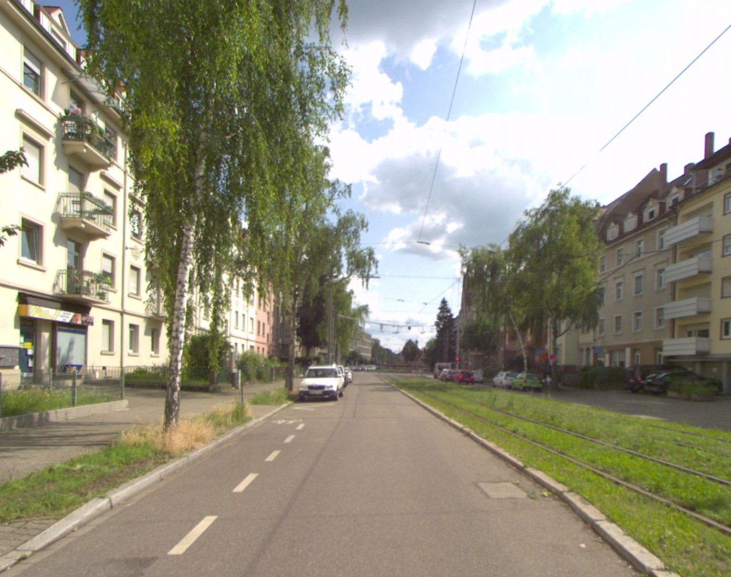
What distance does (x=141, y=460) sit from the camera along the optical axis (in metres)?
7.37

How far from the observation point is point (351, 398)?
22475mm

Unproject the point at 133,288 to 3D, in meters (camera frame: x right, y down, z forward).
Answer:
(-12.89, 0.19, 28.09)

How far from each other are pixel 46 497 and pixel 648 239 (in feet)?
153

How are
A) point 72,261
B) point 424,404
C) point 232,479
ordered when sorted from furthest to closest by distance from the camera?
point 72,261 > point 424,404 > point 232,479

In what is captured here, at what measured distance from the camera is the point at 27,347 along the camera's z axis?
1925 centimetres

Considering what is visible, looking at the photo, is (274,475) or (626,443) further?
(626,443)

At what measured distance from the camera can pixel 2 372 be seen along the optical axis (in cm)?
1750

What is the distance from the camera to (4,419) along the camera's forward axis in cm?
964

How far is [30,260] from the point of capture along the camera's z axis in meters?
20.3

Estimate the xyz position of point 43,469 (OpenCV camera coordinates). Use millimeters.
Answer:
(-4717, 2674, 6980)

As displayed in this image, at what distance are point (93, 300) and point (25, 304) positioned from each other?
302 centimetres

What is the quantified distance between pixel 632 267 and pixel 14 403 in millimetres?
46319

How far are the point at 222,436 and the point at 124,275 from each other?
19.4 m

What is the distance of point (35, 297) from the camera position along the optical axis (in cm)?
1947

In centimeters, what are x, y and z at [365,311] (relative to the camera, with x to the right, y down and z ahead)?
(17, 390, 7345)

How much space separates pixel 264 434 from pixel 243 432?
0.52 metres

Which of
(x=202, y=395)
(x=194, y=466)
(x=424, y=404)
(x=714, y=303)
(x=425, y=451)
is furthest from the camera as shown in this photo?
(x=714, y=303)

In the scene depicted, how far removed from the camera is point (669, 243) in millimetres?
37217

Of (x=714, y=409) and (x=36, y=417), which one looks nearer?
(x=36, y=417)

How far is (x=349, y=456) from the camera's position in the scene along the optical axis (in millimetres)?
8640

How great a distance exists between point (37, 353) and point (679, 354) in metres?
38.9

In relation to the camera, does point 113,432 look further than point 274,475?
Yes
